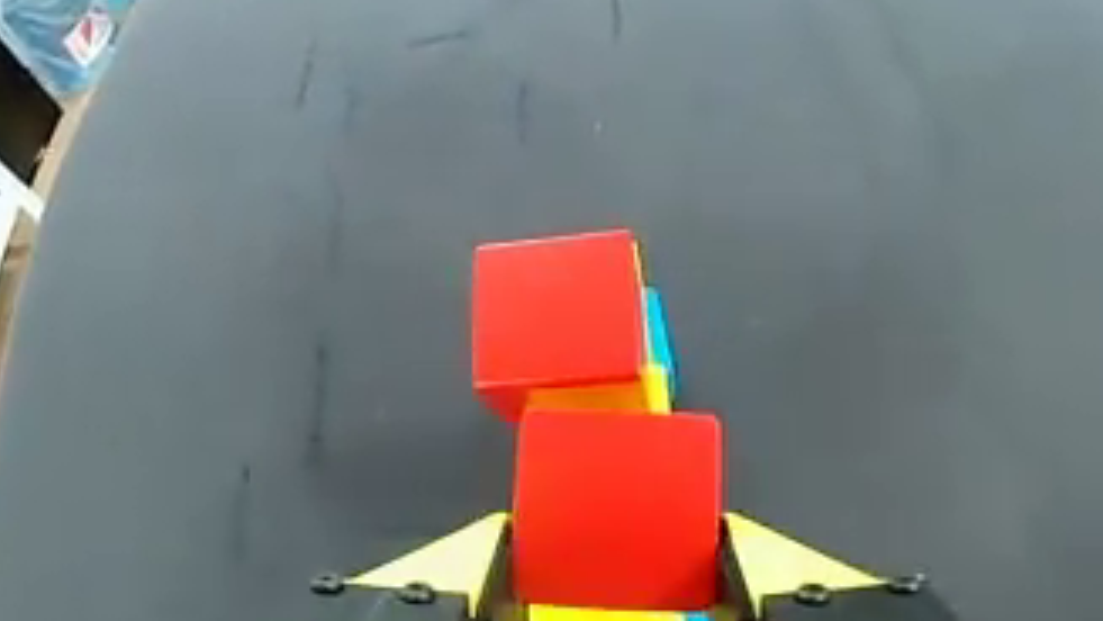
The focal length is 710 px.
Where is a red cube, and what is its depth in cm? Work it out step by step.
Pixel: (615, 504)
Edge pixels: (511, 507), (723, 514)
Size in pixels = √((723 − 511)² + (514 − 507)²) = 212 px
True size ≈ 3.0 cm
Distance = focal length × true size ÷ size in pixels = 710 × 3.0 ÷ 212 = 10.0 cm
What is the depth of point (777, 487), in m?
0.221
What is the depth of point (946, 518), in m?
0.208
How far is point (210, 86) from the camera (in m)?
0.349
